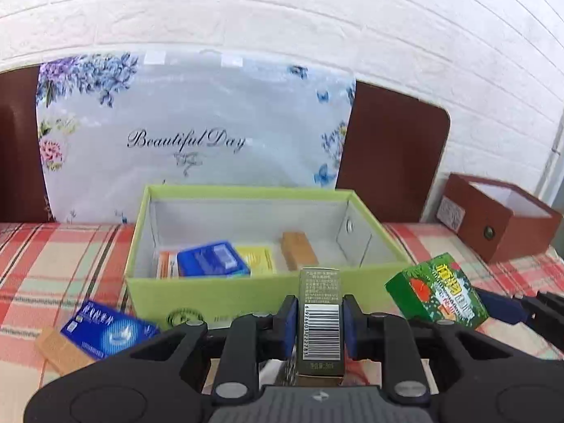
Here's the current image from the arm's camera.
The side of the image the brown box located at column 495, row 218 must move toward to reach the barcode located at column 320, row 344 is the left.
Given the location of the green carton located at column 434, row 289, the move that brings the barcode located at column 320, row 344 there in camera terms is 3 inches to the right, 0 inches up and 2 inches forward.
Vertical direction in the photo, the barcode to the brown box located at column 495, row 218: up.
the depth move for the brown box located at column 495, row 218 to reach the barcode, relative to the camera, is closer
